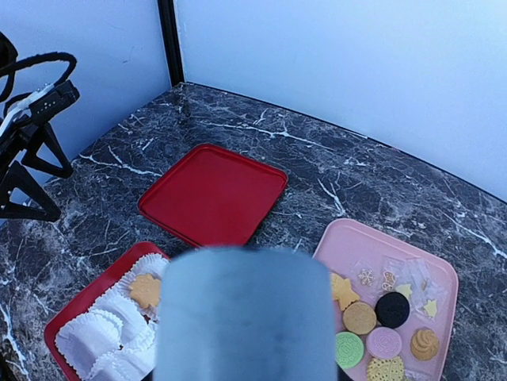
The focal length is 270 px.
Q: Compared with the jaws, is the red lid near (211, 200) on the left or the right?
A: Left
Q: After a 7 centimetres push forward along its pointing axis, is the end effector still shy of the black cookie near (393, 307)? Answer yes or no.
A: Yes
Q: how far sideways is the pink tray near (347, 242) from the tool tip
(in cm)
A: 14.0 centimetres to the right
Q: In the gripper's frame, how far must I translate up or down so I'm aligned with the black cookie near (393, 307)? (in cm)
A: 16.2 centimetres down
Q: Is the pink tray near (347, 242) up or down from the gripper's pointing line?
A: Down
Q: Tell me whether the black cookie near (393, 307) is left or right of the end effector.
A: Right
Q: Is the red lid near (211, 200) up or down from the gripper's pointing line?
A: Down
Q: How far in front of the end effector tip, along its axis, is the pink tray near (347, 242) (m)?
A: 0.231 metres
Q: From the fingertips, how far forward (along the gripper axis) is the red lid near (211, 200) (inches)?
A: 12.1 inches
